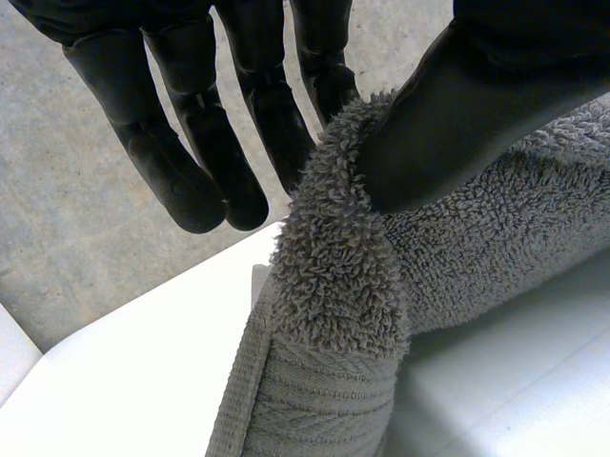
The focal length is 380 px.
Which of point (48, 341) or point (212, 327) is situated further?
point (48, 341)

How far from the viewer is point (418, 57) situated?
2.312ft

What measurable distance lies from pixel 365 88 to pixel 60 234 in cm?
57.5

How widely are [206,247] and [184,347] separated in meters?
0.291

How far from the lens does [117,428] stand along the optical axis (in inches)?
12.31

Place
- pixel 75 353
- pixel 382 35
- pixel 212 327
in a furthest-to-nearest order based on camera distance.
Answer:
pixel 382 35, pixel 75 353, pixel 212 327

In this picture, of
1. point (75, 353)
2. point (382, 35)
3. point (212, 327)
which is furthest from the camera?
point (382, 35)

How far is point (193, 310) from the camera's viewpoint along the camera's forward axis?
461mm

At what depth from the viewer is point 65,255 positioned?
0.597m

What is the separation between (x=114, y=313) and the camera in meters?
0.606

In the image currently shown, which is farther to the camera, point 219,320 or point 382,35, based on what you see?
point 382,35

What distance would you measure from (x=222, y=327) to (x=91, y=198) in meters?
0.361

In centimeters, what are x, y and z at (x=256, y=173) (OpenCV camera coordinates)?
(-8.6, -10.2, 65.7)

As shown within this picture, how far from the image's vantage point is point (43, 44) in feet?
1.780

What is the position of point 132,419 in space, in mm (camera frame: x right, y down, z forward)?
(-148, 160, 316)

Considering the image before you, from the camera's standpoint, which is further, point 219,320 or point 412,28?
point 412,28

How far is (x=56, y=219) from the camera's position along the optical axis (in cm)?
58.5

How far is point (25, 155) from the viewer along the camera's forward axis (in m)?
0.561

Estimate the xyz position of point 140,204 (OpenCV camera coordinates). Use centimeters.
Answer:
(-27.2, -4.5, 61.4)

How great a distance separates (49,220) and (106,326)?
19.0 cm

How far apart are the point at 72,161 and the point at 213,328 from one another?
15.26 inches

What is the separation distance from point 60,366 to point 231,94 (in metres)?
0.477

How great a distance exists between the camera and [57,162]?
0.573 meters
